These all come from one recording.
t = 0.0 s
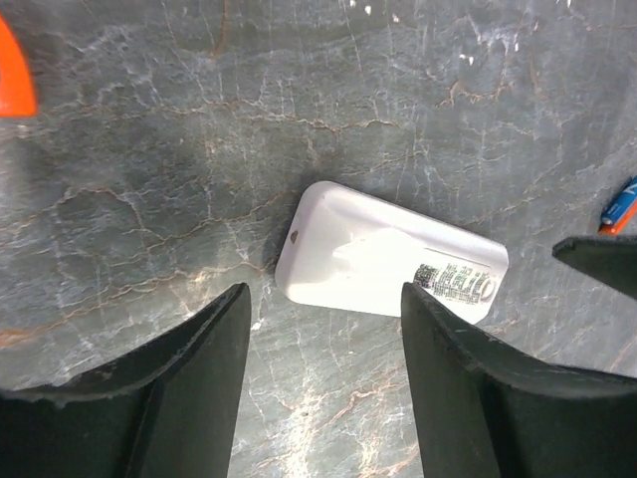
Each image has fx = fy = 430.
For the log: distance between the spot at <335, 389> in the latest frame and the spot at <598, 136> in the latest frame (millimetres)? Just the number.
226

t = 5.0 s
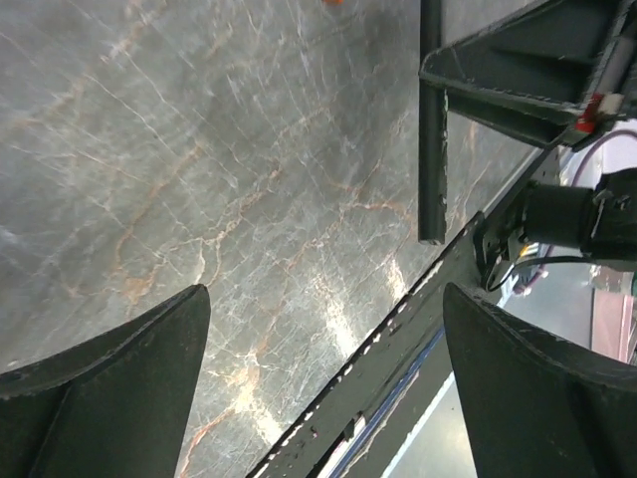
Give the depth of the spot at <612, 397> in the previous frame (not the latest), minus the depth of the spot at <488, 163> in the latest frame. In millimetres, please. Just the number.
-350

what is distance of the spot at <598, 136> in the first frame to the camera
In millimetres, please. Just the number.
266

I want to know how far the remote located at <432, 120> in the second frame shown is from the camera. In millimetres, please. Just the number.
220

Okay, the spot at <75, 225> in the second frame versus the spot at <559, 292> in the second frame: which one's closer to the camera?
spot at <75, 225> in the second frame

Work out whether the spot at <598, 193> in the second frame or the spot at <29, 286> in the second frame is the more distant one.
spot at <598, 193> in the second frame

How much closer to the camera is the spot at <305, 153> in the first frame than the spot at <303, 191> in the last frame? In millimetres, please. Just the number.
73

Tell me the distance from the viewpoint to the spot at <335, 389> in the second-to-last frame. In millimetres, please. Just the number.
219

